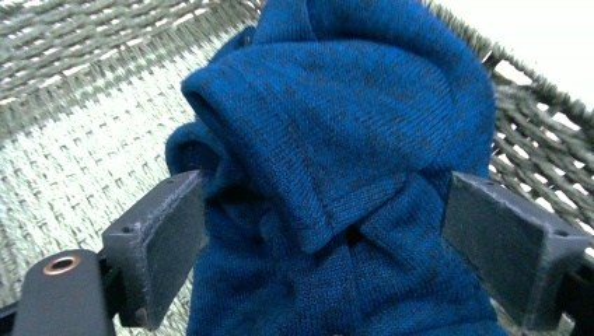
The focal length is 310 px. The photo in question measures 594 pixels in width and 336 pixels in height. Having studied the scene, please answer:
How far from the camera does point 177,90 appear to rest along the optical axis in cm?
24.2

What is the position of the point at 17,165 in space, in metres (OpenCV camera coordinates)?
(-0.199, -0.002, 0.215)

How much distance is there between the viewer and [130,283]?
0.07m

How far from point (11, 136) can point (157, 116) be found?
10.6 cm

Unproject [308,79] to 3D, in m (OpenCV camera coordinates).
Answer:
(0.004, -0.033, 0.114)

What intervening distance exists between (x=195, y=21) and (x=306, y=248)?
0.796 feet

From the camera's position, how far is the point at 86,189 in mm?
207

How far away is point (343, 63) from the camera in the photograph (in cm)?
11.6

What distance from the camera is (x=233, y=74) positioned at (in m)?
0.11

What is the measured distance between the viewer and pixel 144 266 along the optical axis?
65 millimetres

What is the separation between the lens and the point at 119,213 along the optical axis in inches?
7.87

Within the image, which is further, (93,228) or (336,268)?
(93,228)

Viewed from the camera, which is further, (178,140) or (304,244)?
(178,140)

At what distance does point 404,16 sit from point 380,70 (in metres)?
0.02

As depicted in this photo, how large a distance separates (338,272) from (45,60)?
0.26 meters

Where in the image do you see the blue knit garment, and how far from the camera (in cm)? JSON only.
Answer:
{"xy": [336, 160], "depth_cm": 11.3}

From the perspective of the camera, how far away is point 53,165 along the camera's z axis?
0.21 m

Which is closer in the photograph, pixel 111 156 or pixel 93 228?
pixel 93 228
